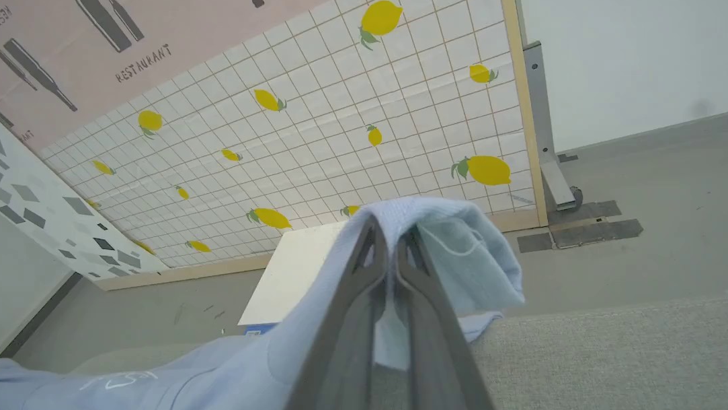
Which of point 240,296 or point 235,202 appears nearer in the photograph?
point 235,202

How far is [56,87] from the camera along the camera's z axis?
77.0 cm

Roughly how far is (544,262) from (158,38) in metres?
0.910

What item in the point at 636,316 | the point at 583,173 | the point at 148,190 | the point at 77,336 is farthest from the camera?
the point at 77,336

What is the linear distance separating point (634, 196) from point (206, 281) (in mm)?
1336

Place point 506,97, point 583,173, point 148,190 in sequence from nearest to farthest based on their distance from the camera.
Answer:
point 506,97, point 583,173, point 148,190

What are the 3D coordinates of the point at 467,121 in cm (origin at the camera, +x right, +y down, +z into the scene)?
(20.3, -16.3, 63.2)

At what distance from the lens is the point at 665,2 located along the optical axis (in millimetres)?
576

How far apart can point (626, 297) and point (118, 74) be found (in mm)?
1110

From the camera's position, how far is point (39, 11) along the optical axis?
2.109 feet

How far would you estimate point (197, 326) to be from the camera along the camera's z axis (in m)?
1.085

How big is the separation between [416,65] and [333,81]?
16.3 cm

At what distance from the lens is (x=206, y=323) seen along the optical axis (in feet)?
3.529

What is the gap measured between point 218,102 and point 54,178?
704 millimetres

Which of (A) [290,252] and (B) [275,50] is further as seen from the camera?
(A) [290,252]

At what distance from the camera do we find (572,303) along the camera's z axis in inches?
23.77

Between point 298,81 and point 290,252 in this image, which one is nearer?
point 298,81

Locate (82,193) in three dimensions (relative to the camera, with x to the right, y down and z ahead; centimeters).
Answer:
(-87.5, -3.6, 103.9)

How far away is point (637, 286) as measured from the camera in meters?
0.577

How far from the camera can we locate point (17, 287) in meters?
1.574

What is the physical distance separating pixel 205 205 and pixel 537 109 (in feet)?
2.989

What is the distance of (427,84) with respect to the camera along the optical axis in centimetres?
60.1

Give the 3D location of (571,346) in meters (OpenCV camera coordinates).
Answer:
(0.167, 0.114, 0.261)
